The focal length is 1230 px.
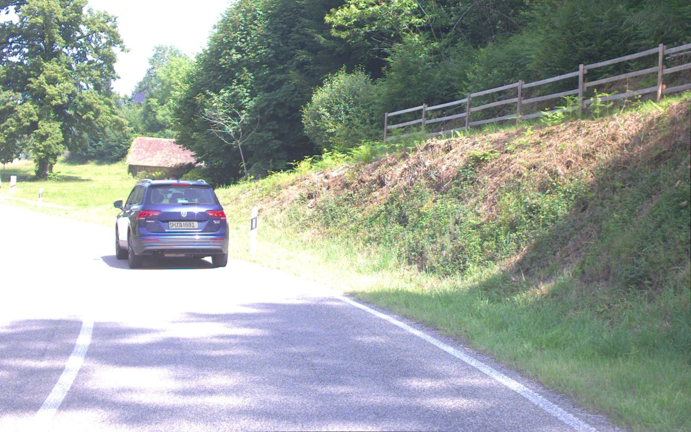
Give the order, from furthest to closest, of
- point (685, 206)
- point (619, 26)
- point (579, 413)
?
1. point (619, 26)
2. point (685, 206)
3. point (579, 413)

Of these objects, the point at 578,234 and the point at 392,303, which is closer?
the point at 392,303

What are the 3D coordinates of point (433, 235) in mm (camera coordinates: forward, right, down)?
(24141, 1770, 469)

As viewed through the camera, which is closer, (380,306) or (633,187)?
(380,306)

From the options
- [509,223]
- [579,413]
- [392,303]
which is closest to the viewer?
[579,413]

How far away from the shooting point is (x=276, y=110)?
52.9 m

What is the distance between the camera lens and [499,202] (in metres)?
23.0

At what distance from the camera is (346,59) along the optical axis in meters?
51.5

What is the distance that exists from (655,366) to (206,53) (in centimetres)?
4875

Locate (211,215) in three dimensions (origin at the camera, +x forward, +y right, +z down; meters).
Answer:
(21.60, -2.30, 0.07)

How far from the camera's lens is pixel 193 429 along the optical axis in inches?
307

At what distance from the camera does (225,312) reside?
49.1 feet

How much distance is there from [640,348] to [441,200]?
572 inches

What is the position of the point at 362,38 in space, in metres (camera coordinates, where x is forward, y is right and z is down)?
(46.55, 0.73, -6.50)

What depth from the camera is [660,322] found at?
1216cm

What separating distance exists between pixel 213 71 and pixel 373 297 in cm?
4071

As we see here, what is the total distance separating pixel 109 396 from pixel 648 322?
20.2 ft

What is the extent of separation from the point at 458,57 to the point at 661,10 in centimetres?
1536

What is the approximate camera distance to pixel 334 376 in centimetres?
998

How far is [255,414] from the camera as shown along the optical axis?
8.26 m

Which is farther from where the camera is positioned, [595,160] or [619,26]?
[619,26]

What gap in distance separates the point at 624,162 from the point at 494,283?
2.61 metres

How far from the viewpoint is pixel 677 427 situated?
7.50m
